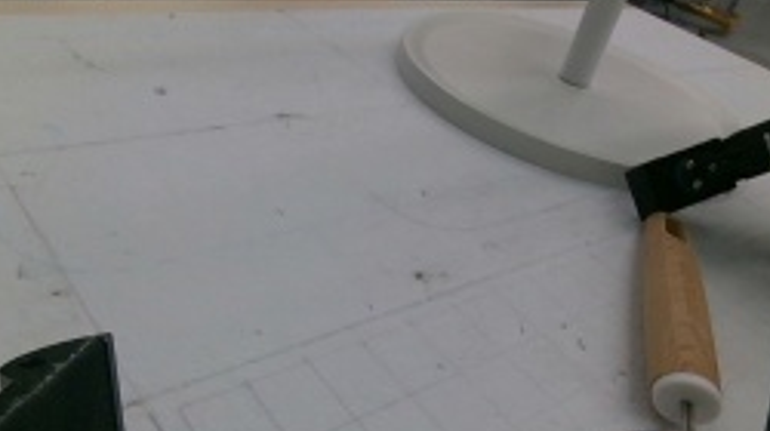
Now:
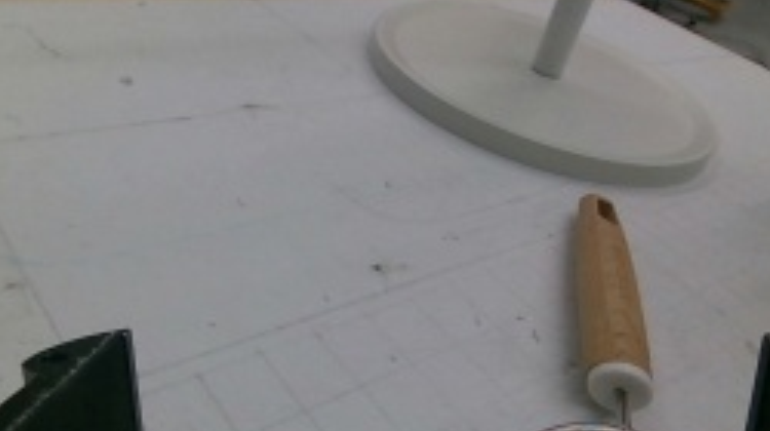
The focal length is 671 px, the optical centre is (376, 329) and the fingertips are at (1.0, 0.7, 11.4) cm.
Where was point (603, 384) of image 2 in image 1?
[668, 396]
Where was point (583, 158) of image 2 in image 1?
[614, 166]
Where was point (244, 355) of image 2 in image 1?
[292, 363]
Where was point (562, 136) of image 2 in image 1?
[592, 145]
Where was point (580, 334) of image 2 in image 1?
[640, 345]
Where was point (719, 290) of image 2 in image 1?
[760, 299]
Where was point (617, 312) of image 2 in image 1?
[683, 325]
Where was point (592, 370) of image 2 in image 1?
[657, 382]
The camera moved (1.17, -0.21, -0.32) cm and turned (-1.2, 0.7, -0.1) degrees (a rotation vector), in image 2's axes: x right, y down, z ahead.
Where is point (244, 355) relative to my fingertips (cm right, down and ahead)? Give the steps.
In image 1: (292, 363)
Lens distortion: small
Corrected for the turn = (292, 363) rotated by (1.2, -0.7, 0.1) degrees = (284, 349)
Disparity in x = 284 - 244 = 40 px
Pixels from centre = 284 - 376 = -92 px
Depth = (focal length · move right - pixels from centre · move ahead) / disparity = (671 · 1.17 - (-92) · (-0.32)) / 40 = (785.07 - 29.44) / 40 = 755.63 / 40 = 18.9 cm
Right of the camera = (x - centre x) · depth / focal length = (244 - 376) · 18.9 / 671 = -3.7 cm
Down from the camera = (y - centre y) · depth / focal length = (355 - 329) · 18.9 / 671 = 0.7 cm
Offset = (right, down, depth) - fingertips = (-3.7, 0.7, 18.9) - (1.0, 0.7, 11.4) = (-4.7, 0.0, 7.5) cm
Is that point where the fingertips would close? no
